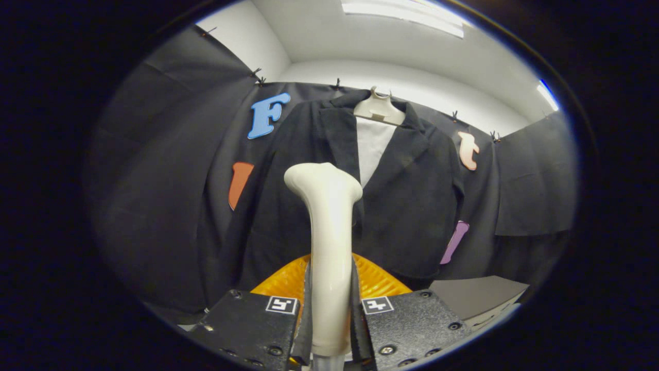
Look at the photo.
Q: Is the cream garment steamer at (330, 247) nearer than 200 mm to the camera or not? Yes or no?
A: yes
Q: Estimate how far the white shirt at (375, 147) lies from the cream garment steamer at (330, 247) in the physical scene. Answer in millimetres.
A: 259 mm
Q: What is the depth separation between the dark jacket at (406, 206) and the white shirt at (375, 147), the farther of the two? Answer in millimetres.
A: 41 mm
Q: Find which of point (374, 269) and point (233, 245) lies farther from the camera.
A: point (233, 245)
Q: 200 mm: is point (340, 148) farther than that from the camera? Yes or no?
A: yes
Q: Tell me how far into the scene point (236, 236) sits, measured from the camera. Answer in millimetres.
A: 258 mm
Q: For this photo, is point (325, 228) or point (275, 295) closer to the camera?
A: point (275, 295)
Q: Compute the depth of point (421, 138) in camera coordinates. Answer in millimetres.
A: 305 mm
